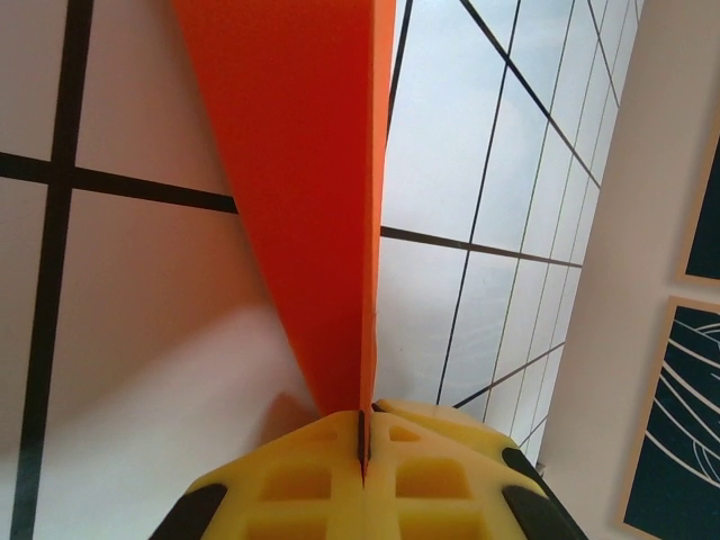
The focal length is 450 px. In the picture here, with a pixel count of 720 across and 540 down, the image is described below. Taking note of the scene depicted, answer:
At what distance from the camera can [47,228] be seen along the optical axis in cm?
7.9

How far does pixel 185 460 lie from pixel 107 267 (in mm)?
57

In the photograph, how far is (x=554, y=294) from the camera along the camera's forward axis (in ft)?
1.49

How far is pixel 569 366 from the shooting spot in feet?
2.09

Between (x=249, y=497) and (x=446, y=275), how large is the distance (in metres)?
0.18

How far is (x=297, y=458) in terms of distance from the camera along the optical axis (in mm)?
72

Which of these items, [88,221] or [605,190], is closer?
[88,221]

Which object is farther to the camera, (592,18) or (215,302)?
(592,18)

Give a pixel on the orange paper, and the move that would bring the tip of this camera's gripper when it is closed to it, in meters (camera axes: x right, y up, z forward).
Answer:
(304,169), offset (-0.014, 0.058, 0.010)

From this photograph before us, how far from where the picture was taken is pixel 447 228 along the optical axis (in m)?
0.21

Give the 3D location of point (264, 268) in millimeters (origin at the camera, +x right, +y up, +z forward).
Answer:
(-24, 1, 114)

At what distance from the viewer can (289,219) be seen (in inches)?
4.24

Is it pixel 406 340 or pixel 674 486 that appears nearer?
pixel 406 340

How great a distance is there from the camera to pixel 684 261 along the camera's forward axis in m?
0.57

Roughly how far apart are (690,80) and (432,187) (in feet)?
1.91

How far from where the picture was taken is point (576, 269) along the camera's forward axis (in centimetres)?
53.5

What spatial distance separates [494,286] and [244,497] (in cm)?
25.4

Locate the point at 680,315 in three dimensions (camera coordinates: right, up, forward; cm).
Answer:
(41.7, -5.6, 57.0)
